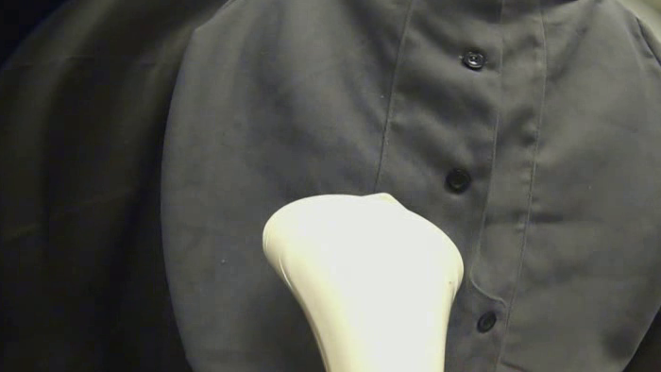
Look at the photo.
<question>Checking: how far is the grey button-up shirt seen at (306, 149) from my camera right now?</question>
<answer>About 20.4 cm.</answer>
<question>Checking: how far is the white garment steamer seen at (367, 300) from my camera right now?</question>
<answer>About 10.4 cm.</answer>
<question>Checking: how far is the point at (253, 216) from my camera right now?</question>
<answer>About 20.3 cm.</answer>
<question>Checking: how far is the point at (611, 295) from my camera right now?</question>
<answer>About 15.1 cm.</answer>
